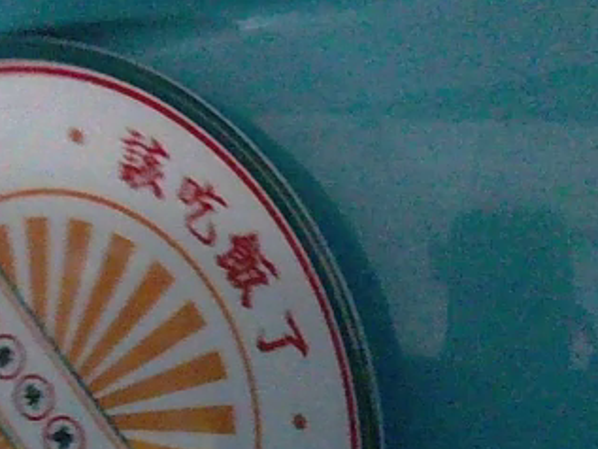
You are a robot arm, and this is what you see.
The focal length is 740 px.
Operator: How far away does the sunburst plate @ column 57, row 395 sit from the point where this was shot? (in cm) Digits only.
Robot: 17.0
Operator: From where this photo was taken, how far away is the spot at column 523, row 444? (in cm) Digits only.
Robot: 14.8
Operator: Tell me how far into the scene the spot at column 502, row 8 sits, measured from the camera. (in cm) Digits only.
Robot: 15.4
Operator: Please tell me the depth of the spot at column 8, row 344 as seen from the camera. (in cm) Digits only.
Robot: 17.4
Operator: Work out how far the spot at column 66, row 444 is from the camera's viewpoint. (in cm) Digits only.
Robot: 16.9
